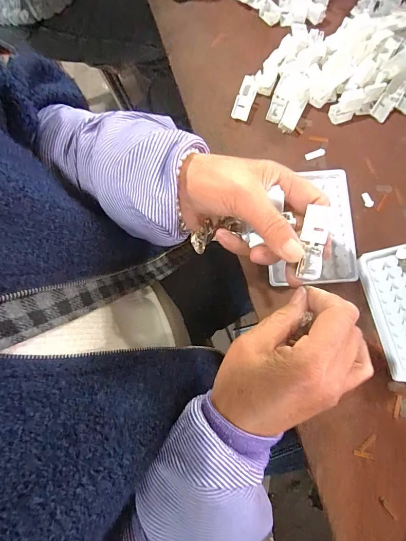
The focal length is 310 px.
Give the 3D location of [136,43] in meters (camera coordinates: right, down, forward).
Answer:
(-0.140, -0.501, 0.757)

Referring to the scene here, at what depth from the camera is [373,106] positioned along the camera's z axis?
0.373 m

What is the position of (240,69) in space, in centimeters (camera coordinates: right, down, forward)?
(5.1, -24.6, 40.5)

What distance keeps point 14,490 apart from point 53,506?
0.87 inches

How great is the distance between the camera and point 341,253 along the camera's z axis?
326 mm

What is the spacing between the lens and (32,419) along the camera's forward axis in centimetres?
19.3

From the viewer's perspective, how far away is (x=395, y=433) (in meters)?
0.275

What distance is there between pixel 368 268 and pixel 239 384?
19.7 cm

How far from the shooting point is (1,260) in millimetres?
207

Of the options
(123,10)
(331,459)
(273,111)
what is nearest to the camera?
(331,459)

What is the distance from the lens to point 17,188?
8.55 inches

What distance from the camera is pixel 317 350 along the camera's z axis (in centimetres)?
17.7

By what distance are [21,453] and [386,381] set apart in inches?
12.31

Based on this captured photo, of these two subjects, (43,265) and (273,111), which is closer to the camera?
(43,265)

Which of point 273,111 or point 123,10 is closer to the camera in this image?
point 273,111

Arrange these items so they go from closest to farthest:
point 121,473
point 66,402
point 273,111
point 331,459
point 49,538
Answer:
point 49,538, point 121,473, point 66,402, point 331,459, point 273,111

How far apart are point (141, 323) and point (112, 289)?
69mm

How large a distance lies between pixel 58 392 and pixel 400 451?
1.020 feet

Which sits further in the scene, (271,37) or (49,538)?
(271,37)

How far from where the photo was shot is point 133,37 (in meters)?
0.750

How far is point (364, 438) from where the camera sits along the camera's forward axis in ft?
0.915

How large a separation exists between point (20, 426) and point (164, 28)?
0.495 meters

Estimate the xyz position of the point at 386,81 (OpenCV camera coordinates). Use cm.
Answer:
(21.6, -21.7, 36.1)
